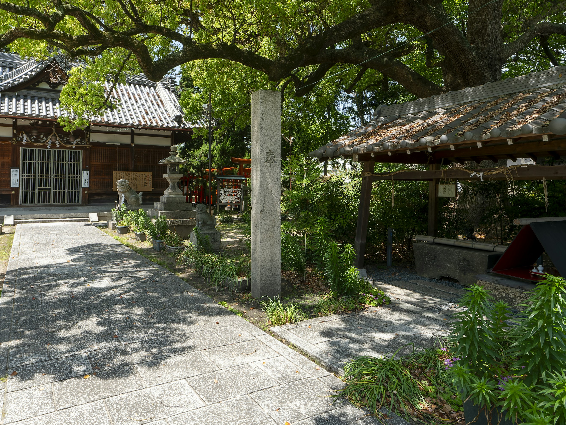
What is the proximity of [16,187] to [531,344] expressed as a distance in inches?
658

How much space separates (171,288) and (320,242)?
109 inches

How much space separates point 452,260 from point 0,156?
15.6m

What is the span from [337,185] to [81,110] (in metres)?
7.06

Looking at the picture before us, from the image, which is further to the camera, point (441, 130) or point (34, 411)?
point (441, 130)

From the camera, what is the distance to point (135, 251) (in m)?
9.39

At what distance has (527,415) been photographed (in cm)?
254

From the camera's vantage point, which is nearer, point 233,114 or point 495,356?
point 495,356

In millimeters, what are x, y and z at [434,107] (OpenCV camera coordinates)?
(2869, -2032, 7597)

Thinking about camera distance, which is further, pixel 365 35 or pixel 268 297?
pixel 365 35

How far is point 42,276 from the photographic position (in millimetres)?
6741

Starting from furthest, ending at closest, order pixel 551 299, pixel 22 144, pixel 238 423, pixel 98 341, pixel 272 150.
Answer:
pixel 22 144 > pixel 272 150 > pixel 98 341 > pixel 238 423 > pixel 551 299

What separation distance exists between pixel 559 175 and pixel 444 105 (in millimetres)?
2819

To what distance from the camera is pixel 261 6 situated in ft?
25.1

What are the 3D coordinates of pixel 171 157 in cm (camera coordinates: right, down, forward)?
(-359, -178, 1174)

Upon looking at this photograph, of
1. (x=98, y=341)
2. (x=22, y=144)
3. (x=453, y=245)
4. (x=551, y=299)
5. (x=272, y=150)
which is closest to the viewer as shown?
(x=551, y=299)

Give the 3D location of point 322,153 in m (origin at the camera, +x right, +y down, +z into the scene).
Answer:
(0.71, -1.13, 7.29)

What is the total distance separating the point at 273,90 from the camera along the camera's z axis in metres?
5.43

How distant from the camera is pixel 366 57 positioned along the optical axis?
31.2 feet

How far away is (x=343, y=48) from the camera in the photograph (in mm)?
9956

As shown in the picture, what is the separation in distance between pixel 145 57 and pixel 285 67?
303cm

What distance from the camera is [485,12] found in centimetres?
931

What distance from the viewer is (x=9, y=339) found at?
419 cm
